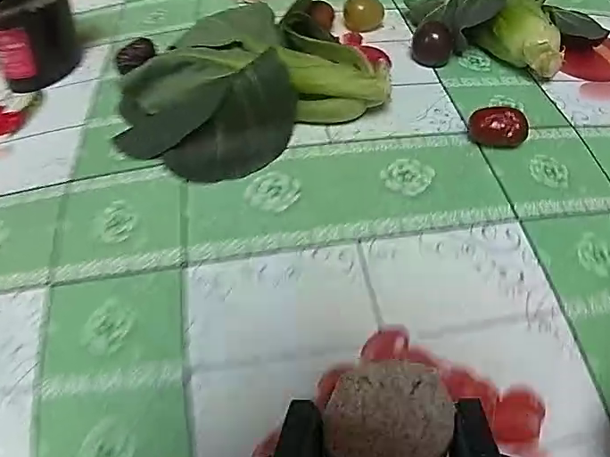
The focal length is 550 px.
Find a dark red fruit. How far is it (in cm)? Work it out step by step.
Pixel: (498, 125)
Edges: (466, 126), (529, 126)
Span in pixels = 529 - 466 = 63 px
True span ≈ 2.9 cm
Distance = focal length × true span / span in pixels = 550 × 2.9 / 63 = 25.3 cm
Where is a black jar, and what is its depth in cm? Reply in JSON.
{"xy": [32, 33], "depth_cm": 24.6}
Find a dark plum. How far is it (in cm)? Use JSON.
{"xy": [433, 42], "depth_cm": 28.4}
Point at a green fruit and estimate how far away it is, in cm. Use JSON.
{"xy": [364, 11], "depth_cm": 30.5}
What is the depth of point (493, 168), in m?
0.242
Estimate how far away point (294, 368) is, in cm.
17.7
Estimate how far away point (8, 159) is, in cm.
23.3
